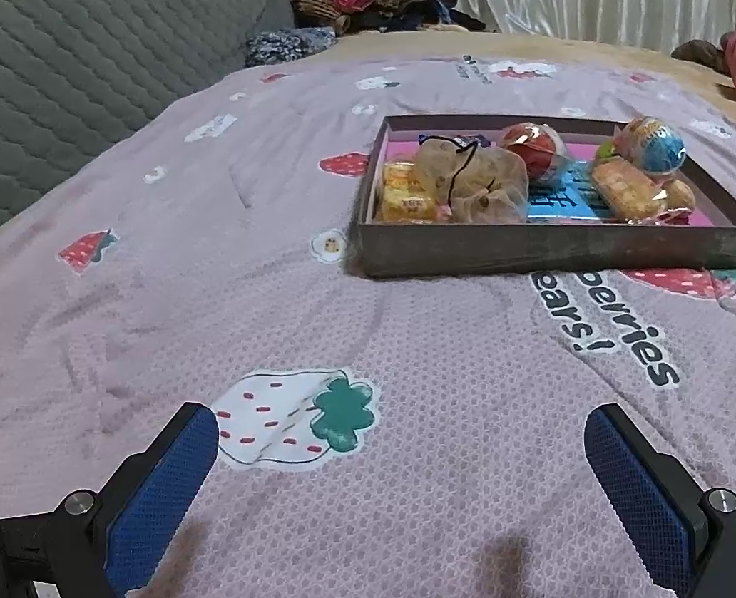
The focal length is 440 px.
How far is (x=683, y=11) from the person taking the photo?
183.9 cm

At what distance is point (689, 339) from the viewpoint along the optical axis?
7.70 inches

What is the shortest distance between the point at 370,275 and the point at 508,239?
0.296 feet

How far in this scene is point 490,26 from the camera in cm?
204.0

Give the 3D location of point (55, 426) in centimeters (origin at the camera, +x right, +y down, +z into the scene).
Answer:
(-17.0, 7.0, 18.6)

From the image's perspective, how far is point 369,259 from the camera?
28.3 centimetres

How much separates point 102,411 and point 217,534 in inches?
4.00

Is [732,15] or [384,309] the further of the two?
[732,15]

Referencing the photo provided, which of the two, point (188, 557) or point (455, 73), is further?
point (455, 73)

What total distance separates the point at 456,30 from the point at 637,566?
193.5 centimetres

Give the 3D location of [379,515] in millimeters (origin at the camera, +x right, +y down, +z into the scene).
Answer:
(3, 80, 148)

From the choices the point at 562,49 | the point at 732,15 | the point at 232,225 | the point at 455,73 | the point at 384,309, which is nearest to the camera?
the point at 384,309

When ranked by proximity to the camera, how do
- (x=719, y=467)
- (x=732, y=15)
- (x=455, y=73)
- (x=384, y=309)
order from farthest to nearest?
(x=732, y=15) → (x=455, y=73) → (x=384, y=309) → (x=719, y=467)

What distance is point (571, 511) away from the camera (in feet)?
0.45

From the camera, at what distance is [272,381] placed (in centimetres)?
20.3

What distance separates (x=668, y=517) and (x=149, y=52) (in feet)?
3.25

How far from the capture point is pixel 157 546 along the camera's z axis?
0.251 ft

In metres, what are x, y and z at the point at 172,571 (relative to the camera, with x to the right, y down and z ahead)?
(-0.075, 0.102, 0.130)

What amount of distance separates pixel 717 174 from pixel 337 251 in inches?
16.20

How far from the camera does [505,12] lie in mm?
2004

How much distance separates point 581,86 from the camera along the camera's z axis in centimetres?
59.5

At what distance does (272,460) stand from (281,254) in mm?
158

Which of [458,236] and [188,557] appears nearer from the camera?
[188,557]
